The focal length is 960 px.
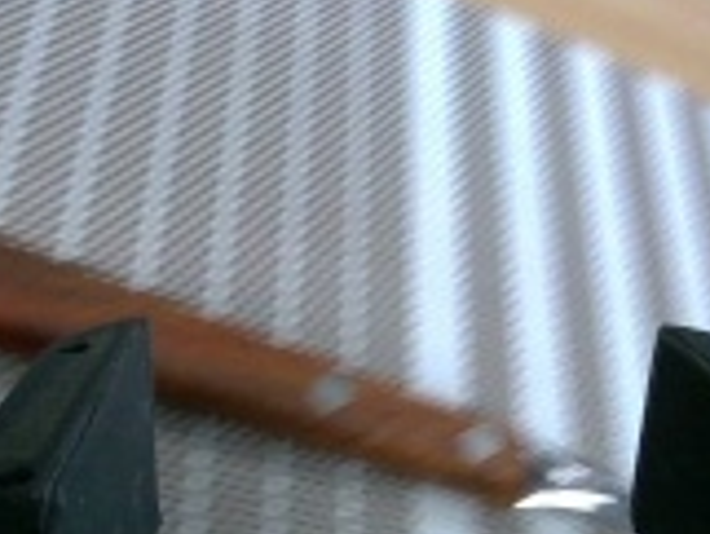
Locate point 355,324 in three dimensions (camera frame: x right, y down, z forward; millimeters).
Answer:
(0, 11, 173)

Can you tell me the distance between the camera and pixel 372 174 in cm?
19.5

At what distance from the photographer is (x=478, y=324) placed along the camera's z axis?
18.6cm

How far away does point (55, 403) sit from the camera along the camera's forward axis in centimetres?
8.1

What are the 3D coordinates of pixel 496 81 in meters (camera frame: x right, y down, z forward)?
(0.032, -0.042, 0.229)

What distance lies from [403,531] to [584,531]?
38 millimetres

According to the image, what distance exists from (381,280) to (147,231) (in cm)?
4.5

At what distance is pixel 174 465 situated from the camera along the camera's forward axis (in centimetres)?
14.3

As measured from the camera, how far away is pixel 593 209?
220 millimetres

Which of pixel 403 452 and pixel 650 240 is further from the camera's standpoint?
pixel 650 240

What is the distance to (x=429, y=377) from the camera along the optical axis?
0.174 m

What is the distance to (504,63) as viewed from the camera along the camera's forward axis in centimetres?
23.4

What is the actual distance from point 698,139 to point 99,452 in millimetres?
211

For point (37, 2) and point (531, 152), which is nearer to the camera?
point (37, 2)

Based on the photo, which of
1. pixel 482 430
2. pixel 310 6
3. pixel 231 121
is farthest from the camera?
pixel 310 6

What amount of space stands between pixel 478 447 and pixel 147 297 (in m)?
0.060

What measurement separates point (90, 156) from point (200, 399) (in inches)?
1.96

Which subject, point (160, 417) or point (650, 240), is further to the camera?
point (650, 240)

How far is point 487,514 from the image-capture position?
16.3cm

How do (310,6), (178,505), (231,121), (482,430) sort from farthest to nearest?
(310,6)
(231,121)
(482,430)
(178,505)

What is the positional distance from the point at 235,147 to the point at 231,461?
63 millimetres

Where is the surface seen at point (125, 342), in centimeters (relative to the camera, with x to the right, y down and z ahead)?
(-2.3, 0.7, 9.3)

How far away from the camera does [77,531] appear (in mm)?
73
